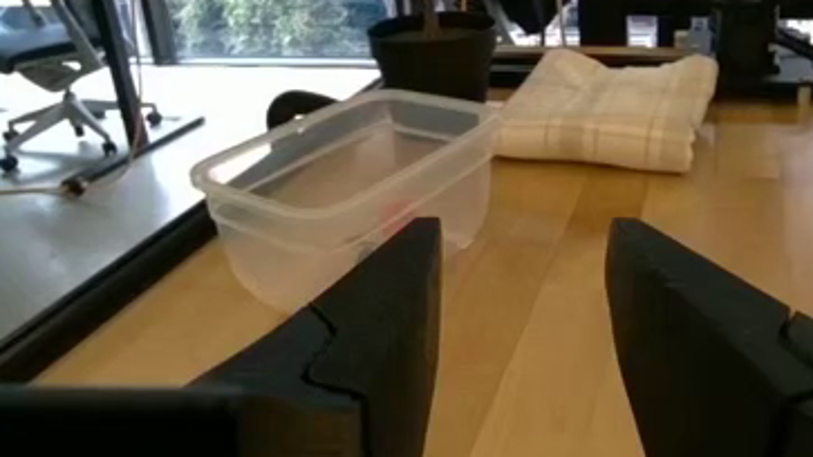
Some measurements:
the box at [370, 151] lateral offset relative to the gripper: 78 mm to the left
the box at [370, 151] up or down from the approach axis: down
